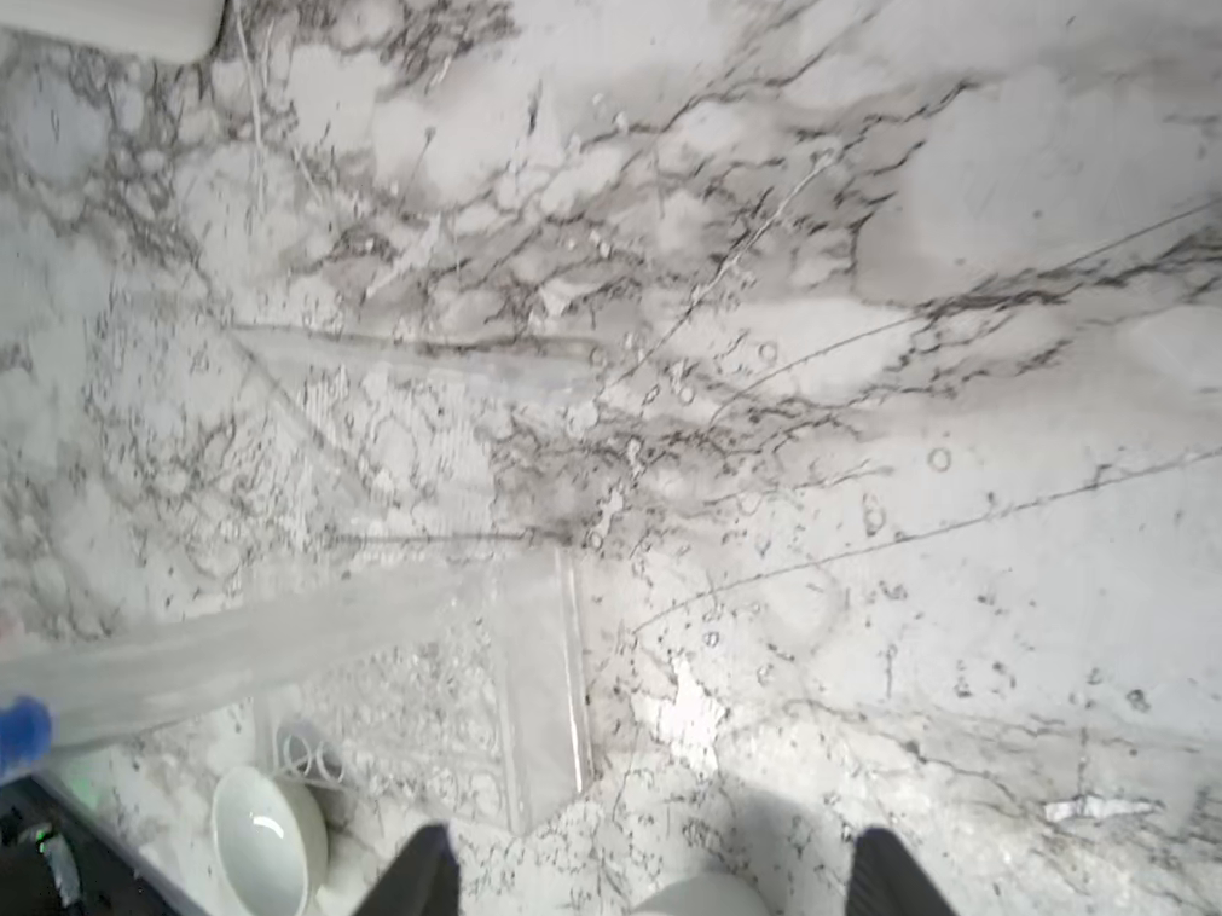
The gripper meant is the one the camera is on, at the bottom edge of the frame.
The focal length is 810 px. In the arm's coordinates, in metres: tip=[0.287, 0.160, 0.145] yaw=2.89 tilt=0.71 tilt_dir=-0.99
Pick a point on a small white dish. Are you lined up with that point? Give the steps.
Small white dish: pixel (266, 811)
Spot straight below the gripper: (923, 613)
Offset right in the image ≈ -0.270 m
Offset up in the image ≈ -0.113 m
Image right, in the arm's axes = (cos(yaw), sin(yaw)) = (cos(2.89), sin(2.89)) = (-0.969, 0.249)
Image up, in the arm's axes = (-sin(yaw), cos(yaw)) = (-0.249, -0.969)
Move = offset right × image right + offset up × image up = -0.270 × (-0.969, 0.249) + (-0.113) × (-0.249, -0.969) = (0.290, 0.042) m
Target = tip + move = (0.287, 0.160) + (0.290, 0.042) = (0.577, 0.202) m
Length of the move = √(0.290² + 0.042²) = 0.293 m
Lined up (within 0.02 m)? 0.293 ≥ 0.02, so no
